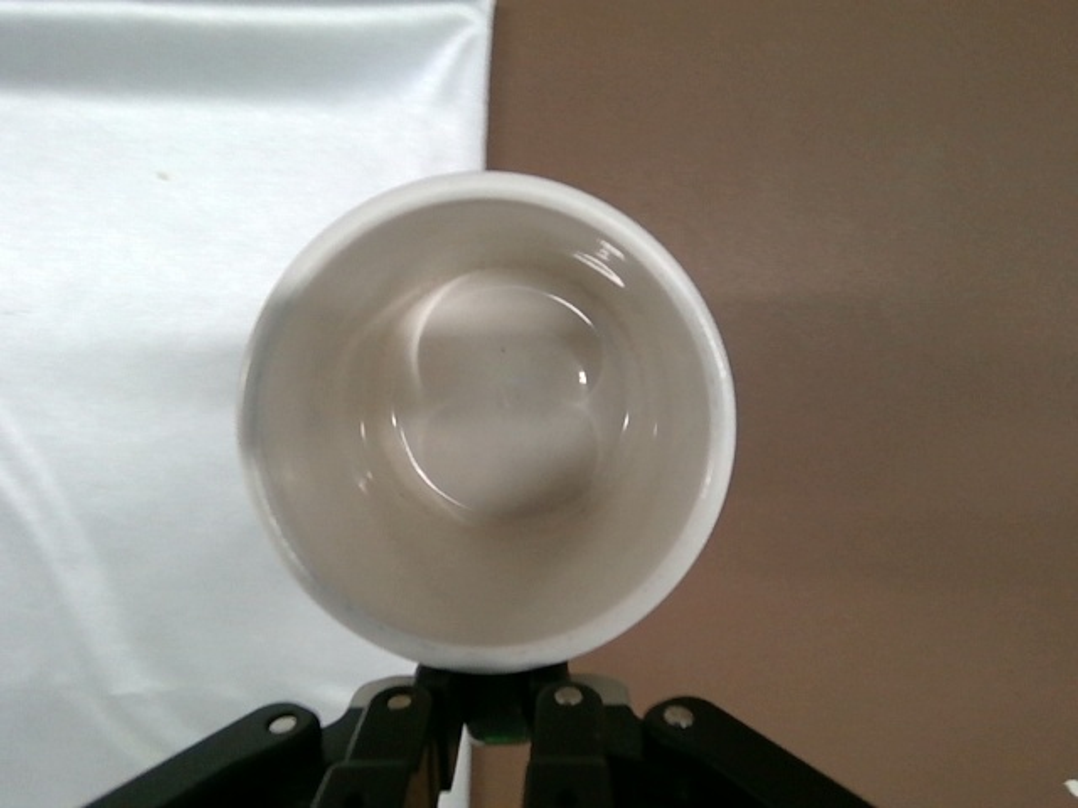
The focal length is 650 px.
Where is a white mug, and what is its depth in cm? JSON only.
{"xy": [489, 403], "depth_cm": 20.0}
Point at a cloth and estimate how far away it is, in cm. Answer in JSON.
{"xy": [186, 142], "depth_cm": 28.7}
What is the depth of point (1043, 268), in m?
0.28
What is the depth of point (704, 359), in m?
0.14
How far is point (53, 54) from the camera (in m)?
0.28
